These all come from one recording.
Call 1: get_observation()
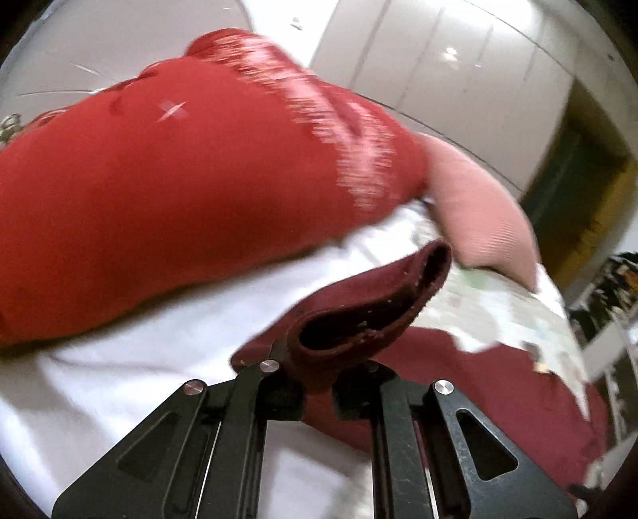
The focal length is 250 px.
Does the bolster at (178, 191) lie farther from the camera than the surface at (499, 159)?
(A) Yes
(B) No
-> (B)
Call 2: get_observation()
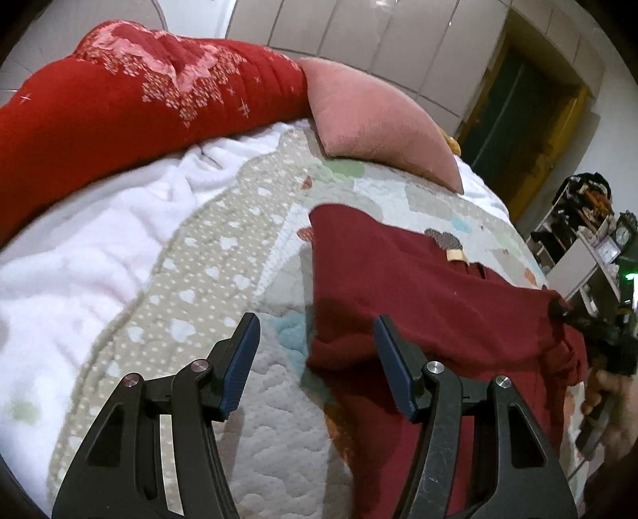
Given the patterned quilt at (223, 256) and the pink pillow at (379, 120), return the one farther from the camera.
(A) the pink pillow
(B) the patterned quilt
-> (A)
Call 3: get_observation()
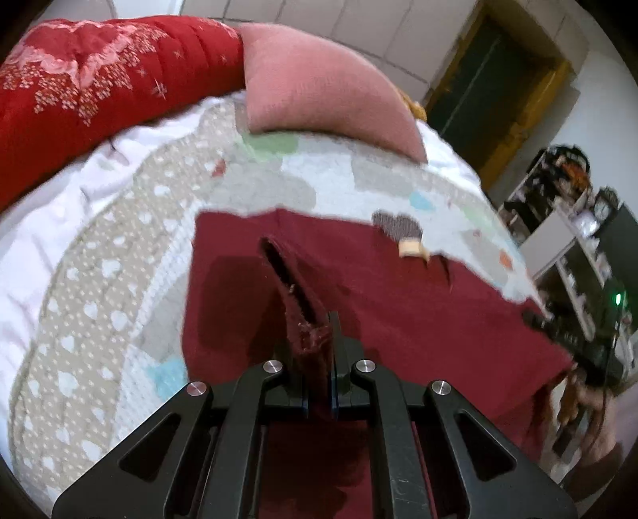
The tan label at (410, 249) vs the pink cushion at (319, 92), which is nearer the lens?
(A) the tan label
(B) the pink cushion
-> (A)
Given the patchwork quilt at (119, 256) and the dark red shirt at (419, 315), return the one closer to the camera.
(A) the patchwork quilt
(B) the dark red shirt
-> (A)
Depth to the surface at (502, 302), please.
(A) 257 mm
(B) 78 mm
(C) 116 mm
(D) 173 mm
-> (A)
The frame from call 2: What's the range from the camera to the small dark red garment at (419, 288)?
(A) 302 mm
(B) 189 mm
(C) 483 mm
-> (B)
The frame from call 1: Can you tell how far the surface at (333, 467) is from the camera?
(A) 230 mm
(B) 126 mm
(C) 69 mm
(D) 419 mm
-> (B)
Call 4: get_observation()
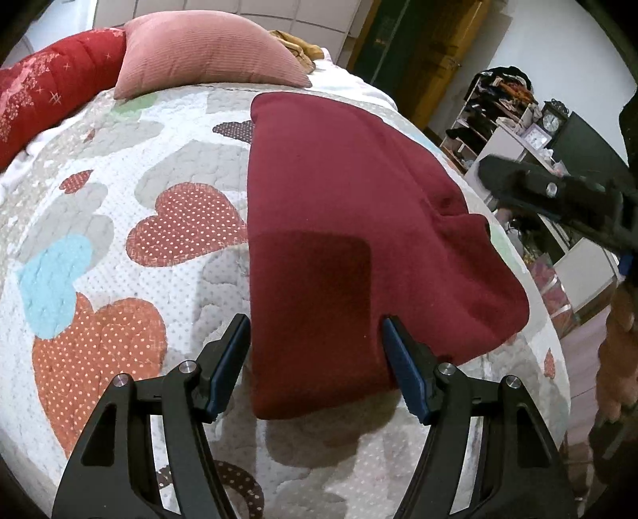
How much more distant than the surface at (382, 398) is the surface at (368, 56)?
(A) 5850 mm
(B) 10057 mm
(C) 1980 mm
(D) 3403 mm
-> (C)
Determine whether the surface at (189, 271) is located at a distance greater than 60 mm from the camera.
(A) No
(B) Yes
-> (B)
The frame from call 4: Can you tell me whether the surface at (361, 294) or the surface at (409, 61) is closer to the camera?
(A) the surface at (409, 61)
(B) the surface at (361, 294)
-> (B)
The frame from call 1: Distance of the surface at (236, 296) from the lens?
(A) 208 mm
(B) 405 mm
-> (A)
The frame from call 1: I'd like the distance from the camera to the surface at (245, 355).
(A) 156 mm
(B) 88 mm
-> (A)
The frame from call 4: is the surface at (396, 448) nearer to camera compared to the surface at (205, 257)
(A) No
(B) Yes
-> (B)
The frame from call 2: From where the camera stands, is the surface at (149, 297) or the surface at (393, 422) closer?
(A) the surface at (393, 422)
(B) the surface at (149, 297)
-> (A)
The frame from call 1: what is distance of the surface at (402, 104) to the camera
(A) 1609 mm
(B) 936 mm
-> (A)
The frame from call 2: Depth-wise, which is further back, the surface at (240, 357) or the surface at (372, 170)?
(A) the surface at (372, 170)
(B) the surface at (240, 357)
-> (A)
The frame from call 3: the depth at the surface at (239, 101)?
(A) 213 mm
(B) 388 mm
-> (B)
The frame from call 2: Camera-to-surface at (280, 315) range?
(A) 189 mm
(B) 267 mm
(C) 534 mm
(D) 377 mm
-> (A)
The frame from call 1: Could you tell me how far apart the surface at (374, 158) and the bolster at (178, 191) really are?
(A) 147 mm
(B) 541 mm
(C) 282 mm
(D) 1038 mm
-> (C)
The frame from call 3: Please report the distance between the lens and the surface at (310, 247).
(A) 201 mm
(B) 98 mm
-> (A)
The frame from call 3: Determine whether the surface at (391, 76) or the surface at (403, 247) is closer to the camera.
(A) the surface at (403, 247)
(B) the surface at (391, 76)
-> (A)
